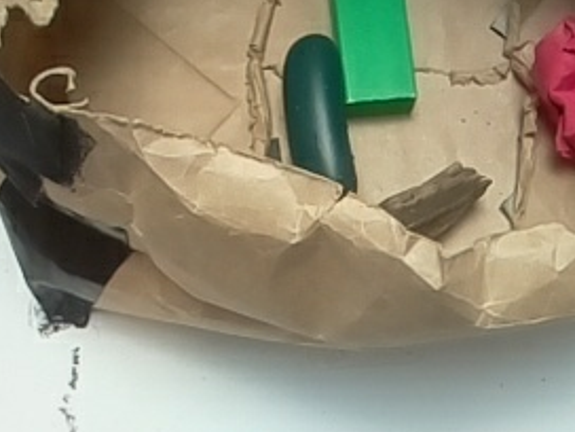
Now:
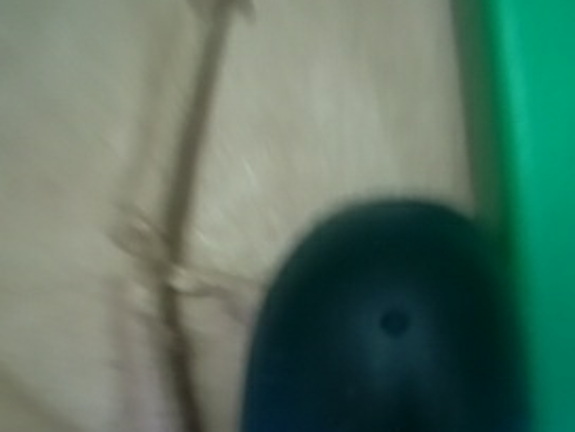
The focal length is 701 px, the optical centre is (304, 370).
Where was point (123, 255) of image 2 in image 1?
[248, 59]
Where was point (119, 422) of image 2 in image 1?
[245, 97]
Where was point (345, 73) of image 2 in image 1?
[302, 20]
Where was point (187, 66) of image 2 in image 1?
[265, 17]
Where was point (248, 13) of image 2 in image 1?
[280, 6]
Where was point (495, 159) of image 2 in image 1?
[334, 32]
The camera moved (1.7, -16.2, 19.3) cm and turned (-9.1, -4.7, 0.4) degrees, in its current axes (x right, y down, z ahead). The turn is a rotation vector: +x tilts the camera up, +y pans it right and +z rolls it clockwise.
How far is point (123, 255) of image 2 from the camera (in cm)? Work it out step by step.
Match in image 1: (248, 59)
Lens distortion: small
Corrected for the turn = (248, 59) rotated by (9.1, 4.7, -0.4) degrees = (301, -84)
Parallax in y = -84 - 255 = -339 px
Pixels from centre = -84 - 370 = -454 px
Depth = (focal length * move down - pixels from centre * move ahead) / parallax = (701 * (-16.2) - (-454) * 19.3) / (-339) = (-11356.2 - (-8762.2)) / (-339) = -2594 / (-339) = 7.7 cm
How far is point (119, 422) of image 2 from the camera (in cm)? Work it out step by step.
Match in image 1: (245, 97)
Lens distortion: small
Corrected for the turn = (245, 97) rotated by (9.1, 4.7, -0.4) degrees = (298, -39)
Parallax in y = -39 - 422 = -461 px
Pixels from centre = -39 - 370 = -409 px
Depth = (focal length * move down - pixels from centre * move ahead) / parallax = (701 * (-16.2) - (-409) * 19.3) / (-461) = (-11356.2 - (-7893.7)) / (-461) = -3462.5 / (-461) = 7.5 cm
